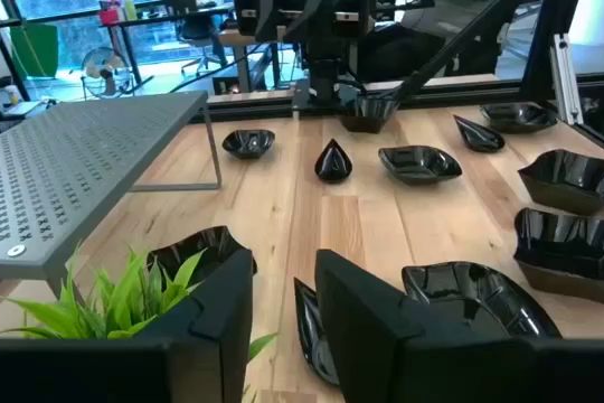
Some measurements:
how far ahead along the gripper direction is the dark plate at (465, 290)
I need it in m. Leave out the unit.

0.14

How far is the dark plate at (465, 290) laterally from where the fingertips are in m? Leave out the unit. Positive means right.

+0.15

